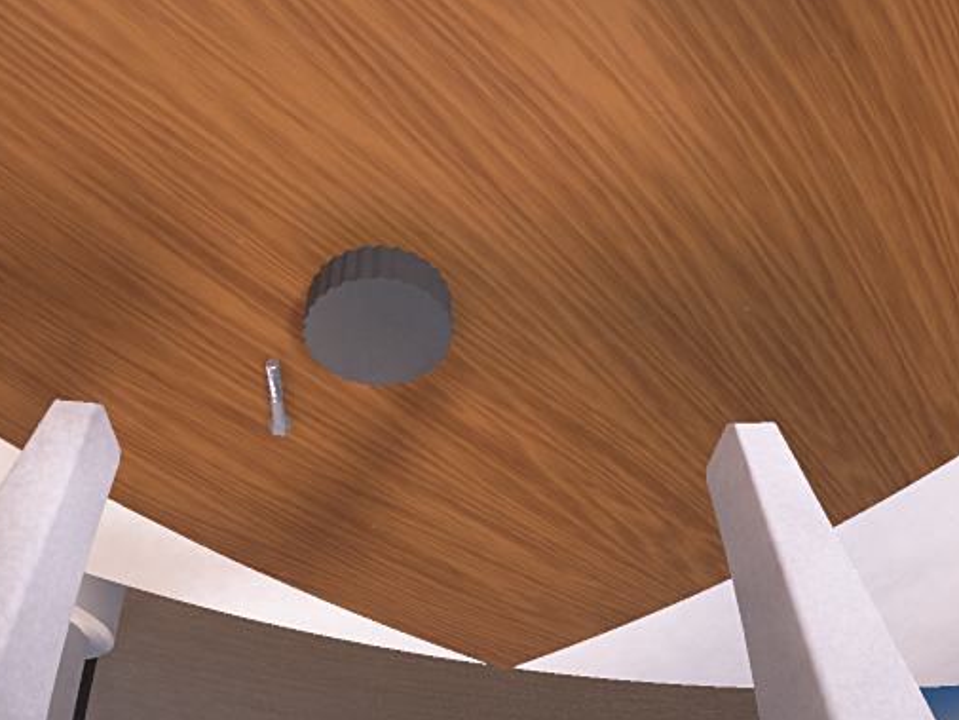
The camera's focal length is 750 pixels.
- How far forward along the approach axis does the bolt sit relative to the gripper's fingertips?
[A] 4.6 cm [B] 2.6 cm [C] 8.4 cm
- C
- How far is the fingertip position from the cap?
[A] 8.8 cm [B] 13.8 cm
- A
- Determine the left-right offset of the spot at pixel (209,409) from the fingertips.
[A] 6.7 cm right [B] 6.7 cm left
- B
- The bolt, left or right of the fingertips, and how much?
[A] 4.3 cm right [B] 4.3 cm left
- B
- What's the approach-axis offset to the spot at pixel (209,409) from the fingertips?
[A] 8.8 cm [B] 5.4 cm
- A
